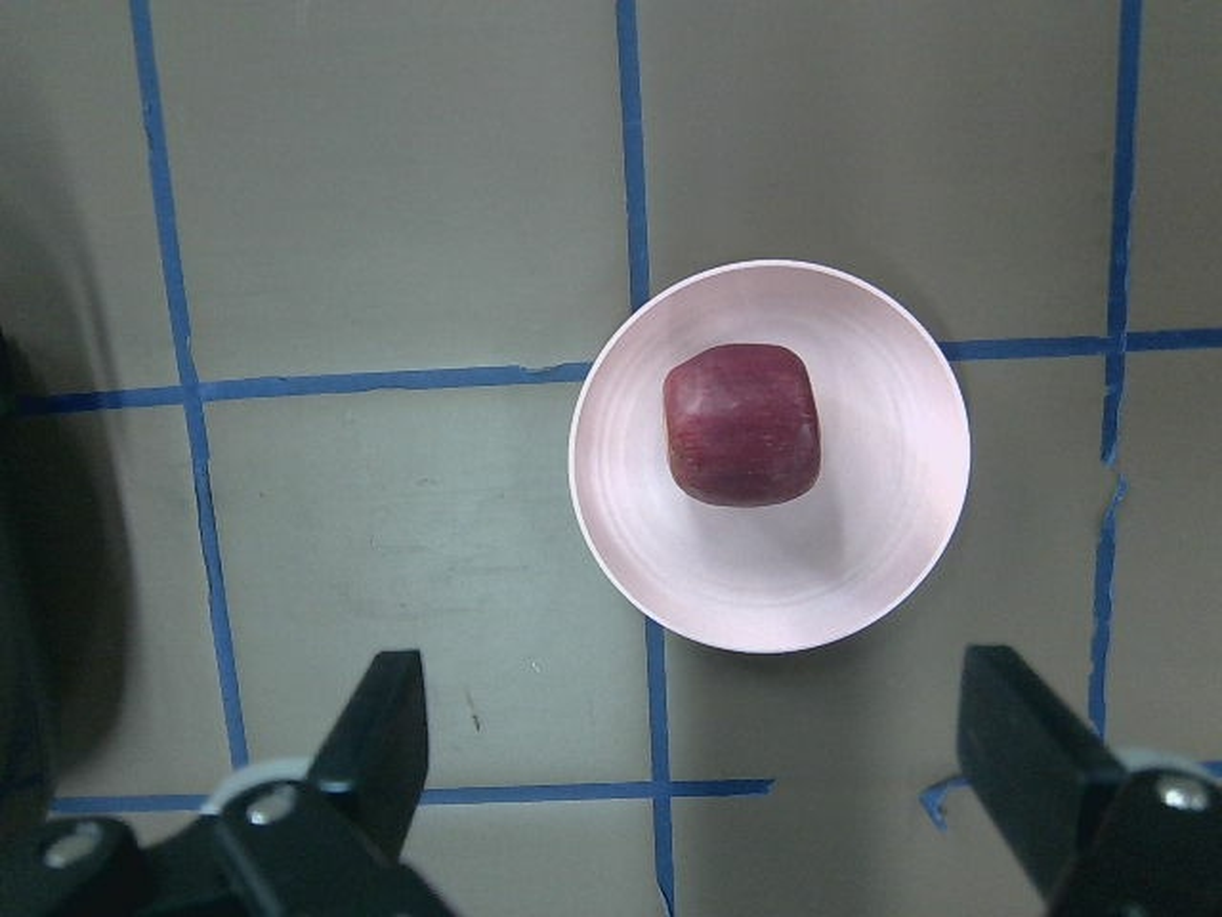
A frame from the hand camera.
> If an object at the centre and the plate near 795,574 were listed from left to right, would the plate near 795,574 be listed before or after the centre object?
after
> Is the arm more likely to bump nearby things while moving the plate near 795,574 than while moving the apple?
yes
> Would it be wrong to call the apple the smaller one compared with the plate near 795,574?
no
